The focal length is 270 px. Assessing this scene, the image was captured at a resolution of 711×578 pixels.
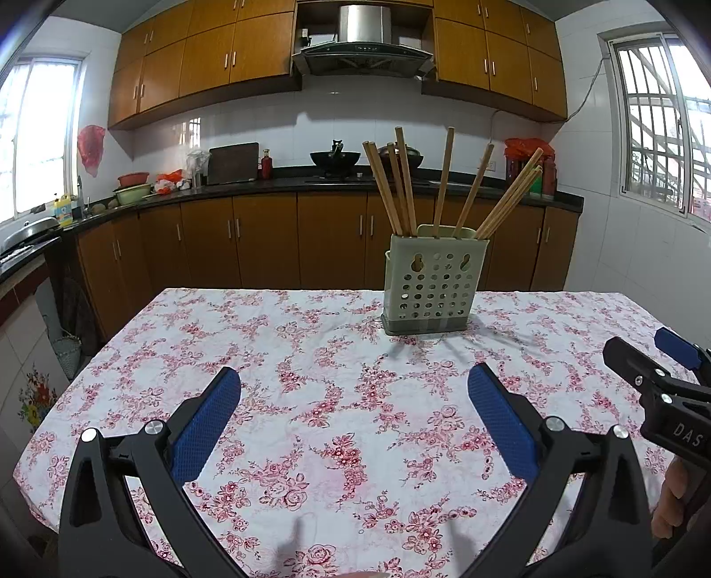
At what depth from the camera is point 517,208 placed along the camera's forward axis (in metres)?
1.444

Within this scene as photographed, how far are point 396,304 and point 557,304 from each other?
0.402 m

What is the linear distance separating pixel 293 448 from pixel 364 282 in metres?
1.432

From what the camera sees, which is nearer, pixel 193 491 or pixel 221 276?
pixel 193 491

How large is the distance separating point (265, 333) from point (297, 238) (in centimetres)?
119.7

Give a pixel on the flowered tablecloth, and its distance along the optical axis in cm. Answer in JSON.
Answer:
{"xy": [311, 338], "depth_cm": 37.1}

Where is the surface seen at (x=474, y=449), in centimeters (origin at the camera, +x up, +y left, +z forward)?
(-14.9, -11.2, 20.5)

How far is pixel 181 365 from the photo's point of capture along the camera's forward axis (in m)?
0.294

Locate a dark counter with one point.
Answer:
(267, 182)

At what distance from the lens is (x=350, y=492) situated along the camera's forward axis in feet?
0.570

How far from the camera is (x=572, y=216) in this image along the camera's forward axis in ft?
4.752

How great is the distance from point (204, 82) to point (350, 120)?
1099 millimetres

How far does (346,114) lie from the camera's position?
1704 mm

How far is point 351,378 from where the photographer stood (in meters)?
0.302

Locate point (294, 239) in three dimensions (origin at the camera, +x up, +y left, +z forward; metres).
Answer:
(0.278, 0.338, 1.504)

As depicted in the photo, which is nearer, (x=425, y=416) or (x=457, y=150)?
(x=425, y=416)

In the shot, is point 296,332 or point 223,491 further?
point 296,332

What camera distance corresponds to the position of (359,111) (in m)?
1.694

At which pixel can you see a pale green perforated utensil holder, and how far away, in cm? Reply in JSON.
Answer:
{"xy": [433, 285], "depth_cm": 35.8}

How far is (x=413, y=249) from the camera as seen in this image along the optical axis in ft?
1.071
